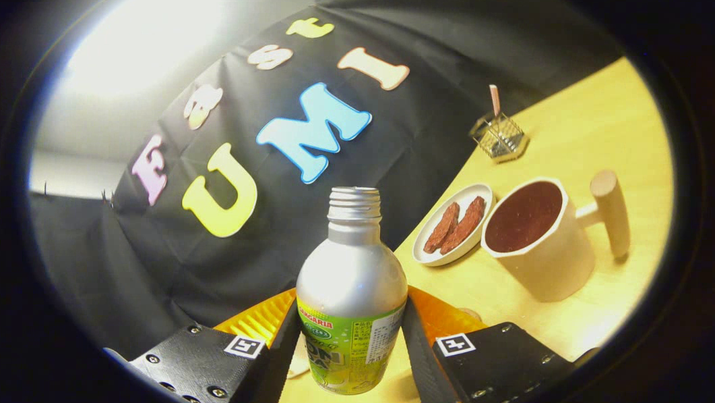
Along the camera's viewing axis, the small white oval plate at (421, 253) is 13.6 in out.
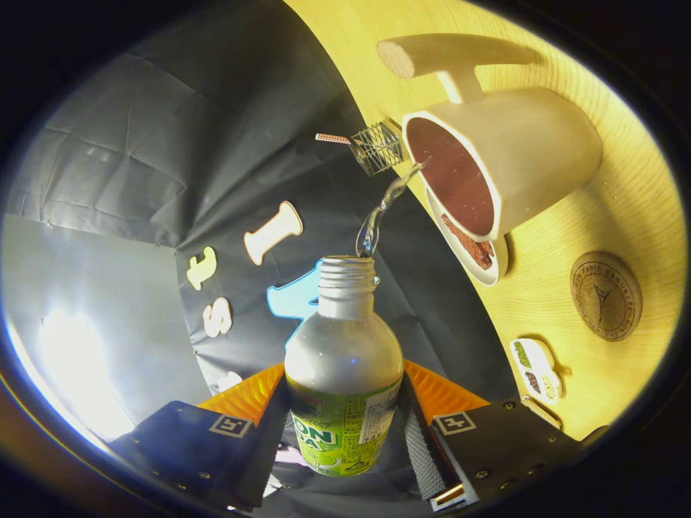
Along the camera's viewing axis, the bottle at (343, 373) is 3.5 in out.
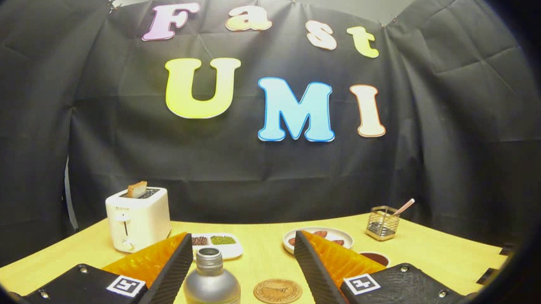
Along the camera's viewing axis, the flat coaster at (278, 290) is 11.6 in out.
